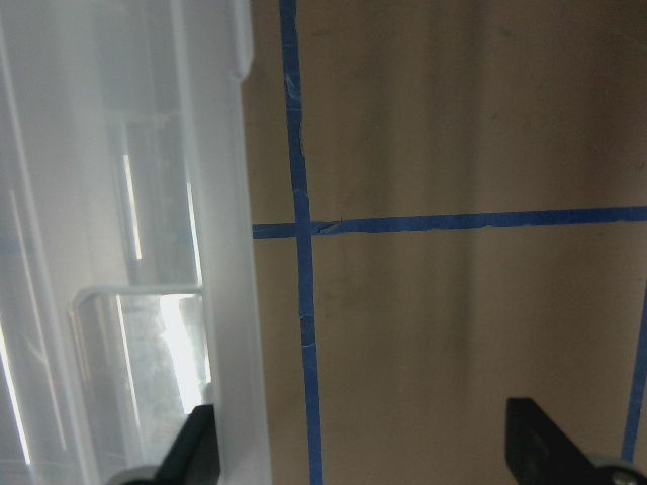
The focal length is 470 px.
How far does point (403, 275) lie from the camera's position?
317 millimetres

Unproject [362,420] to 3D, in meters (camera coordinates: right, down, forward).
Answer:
(0.024, 0.135, 0.346)

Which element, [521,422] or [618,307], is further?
[618,307]

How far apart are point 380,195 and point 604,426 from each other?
0.803ft

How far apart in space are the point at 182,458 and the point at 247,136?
8.48 inches

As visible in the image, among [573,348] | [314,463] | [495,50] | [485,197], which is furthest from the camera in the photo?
[314,463]

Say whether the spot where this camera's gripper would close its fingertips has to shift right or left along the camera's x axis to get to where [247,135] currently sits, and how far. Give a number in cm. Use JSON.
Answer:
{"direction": "left", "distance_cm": 6.3}

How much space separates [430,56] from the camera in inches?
11.07

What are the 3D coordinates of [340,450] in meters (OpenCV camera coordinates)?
(0.008, 0.159, 0.352)

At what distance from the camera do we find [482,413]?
1.129 ft

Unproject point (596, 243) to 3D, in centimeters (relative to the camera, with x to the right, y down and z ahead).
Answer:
(17.8, 0.2, 31.1)

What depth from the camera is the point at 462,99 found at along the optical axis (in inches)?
11.33

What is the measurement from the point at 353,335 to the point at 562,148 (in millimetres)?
184

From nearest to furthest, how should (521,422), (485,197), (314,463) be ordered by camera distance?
(521,422) < (485,197) < (314,463)

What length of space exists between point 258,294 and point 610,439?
28.5cm

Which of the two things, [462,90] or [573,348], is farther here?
[573,348]

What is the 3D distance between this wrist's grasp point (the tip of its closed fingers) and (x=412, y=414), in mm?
204

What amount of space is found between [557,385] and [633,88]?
20.7 centimetres

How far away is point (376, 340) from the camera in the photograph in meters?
0.33

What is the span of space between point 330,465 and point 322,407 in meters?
0.05

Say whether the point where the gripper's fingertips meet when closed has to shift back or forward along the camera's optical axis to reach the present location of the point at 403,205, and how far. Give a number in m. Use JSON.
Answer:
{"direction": "forward", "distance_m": 0.145}

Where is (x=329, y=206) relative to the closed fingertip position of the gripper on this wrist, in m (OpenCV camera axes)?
(-0.011, -0.081, 0.145)

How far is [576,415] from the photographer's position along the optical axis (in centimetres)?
34.5

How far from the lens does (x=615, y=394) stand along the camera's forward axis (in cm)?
34.0

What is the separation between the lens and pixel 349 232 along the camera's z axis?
309 mm

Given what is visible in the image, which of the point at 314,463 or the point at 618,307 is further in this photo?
the point at 314,463

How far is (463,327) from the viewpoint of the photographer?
1.072 ft
